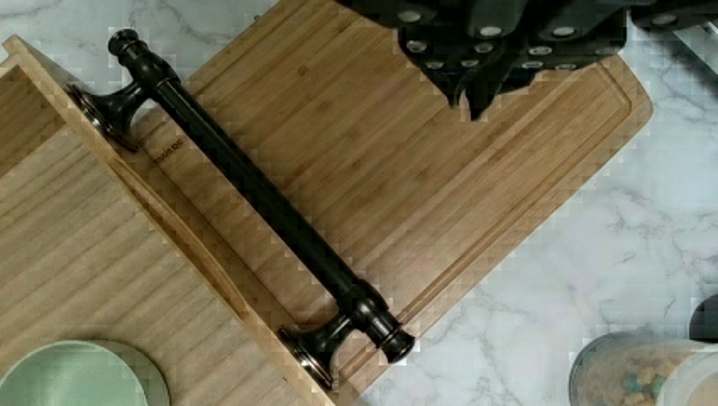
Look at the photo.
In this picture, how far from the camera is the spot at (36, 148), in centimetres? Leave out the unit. 42.1
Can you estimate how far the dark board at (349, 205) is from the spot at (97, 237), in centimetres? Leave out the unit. No dark board in this image.
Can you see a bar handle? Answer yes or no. Yes.
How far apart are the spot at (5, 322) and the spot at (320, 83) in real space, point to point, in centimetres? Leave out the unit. 31.3
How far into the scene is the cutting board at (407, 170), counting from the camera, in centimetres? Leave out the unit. 44.2
